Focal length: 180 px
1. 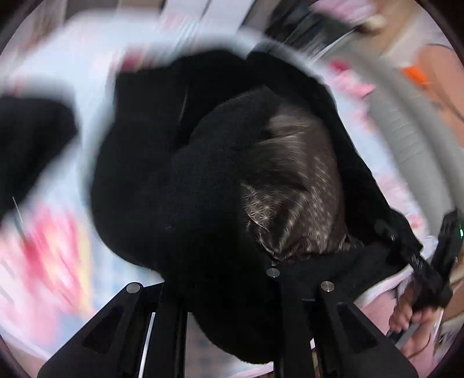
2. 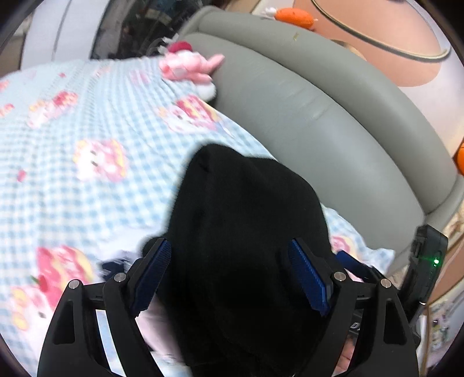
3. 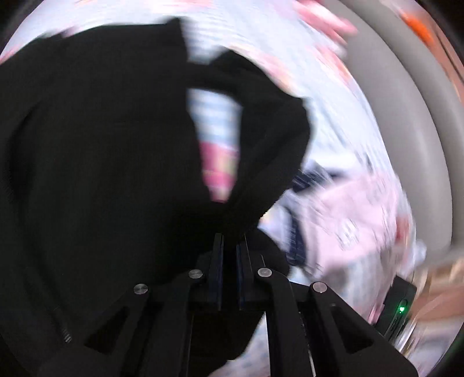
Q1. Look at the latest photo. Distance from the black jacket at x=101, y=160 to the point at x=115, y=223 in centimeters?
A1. roughly 6.7 cm

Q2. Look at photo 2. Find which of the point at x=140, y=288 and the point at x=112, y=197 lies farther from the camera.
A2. the point at x=112, y=197

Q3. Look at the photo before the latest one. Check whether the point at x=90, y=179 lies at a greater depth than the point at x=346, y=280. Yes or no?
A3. yes

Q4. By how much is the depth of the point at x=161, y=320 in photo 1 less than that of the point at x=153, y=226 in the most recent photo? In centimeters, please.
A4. 9.7 cm

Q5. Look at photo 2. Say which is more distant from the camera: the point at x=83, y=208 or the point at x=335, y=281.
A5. the point at x=83, y=208

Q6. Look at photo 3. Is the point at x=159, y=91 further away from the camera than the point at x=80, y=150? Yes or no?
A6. yes

